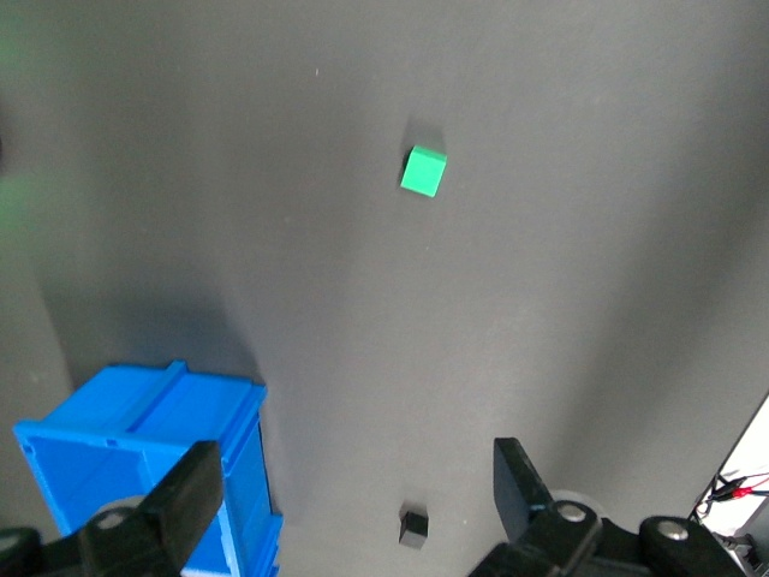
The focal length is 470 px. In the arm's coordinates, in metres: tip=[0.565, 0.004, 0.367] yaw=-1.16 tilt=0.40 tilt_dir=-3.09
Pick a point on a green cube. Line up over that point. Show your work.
Green cube: at (423, 170)
Going straight down, the gripper lands at: (427, 198)
Gap right in the image ≈ -0.002 m
Gap up in the image ≈ 0.037 m
Image right, in the arm's axes = (cos(yaw), sin(yaw)) = (cos(-1.16), sin(-1.16)) = (0.399, -0.917)
Image up, in the arm's axes = (-sin(yaw), cos(yaw)) = (0.917, 0.399)
Move = gap right × image right + gap up × image up = -0.002 × (0.399, -0.917) + 0.037 × (0.917, 0.399) = (0.033, 0.017) m
Target = tip + move = (0.565, 0.004) + (0.033, 0.017) = (0.598, 0.021) m
Length of the move = √(0.033² + 0.017²) = 0.037 m
Lined up before moving (within 0.02 m)? 0.037 ≥ 0.02, so no
